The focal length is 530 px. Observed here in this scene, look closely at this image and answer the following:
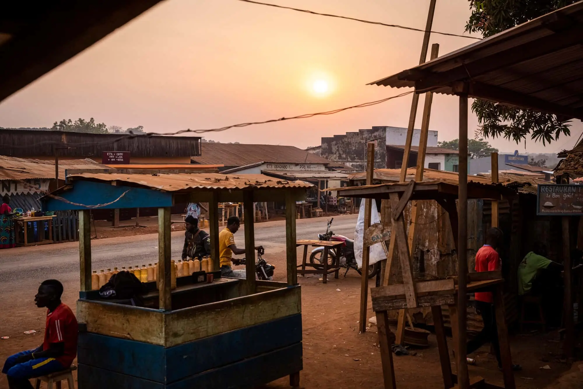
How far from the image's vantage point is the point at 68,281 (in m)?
12.8

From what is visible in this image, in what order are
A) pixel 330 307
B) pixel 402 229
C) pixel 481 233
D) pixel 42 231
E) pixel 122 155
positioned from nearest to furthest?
pixel 402 229 → pixel 481 233 → pixel 330 307 → pixel 42 231 → pixel 122 155

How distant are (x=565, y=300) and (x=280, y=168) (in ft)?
99.8

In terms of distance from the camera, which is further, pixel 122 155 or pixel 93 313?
pixel 122 155

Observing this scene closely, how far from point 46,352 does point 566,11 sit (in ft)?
17.9

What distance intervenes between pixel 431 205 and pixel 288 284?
3631 mm

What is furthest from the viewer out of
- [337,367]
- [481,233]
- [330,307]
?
[330,307]

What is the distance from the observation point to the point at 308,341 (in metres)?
8.45

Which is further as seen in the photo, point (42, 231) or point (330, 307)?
point (42, 231)

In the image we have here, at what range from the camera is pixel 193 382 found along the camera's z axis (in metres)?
5.19

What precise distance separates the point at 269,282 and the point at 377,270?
4094mm

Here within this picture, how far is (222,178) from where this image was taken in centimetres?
619

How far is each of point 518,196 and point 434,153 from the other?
37709 mm

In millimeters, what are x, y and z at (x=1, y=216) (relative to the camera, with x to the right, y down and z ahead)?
(-10555, 810, 19141)

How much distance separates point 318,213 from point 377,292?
1166 inches

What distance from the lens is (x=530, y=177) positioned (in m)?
14.0

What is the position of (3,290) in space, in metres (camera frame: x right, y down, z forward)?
(-6.45, 2.15, 11.79)

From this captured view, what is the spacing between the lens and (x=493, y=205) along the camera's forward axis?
27.4ft

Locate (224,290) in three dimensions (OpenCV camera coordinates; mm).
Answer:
(-932, 1342, 7340)

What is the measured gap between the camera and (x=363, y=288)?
28.2ft

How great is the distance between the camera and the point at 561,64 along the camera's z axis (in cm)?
523

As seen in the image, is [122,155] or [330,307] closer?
[330,307]

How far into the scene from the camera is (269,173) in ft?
113
